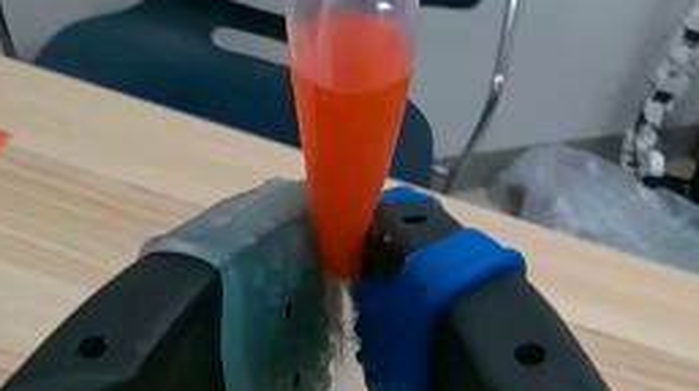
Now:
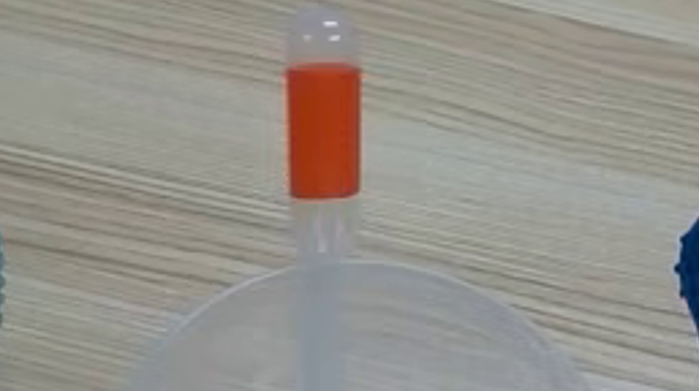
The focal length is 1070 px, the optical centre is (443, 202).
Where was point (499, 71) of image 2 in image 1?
hidden
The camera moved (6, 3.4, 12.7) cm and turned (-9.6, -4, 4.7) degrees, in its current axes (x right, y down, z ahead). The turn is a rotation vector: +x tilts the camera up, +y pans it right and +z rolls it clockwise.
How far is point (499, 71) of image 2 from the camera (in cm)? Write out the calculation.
Match in image 1: hidden, so can't triangulate
Depth by eye ≈ 36.9 cm
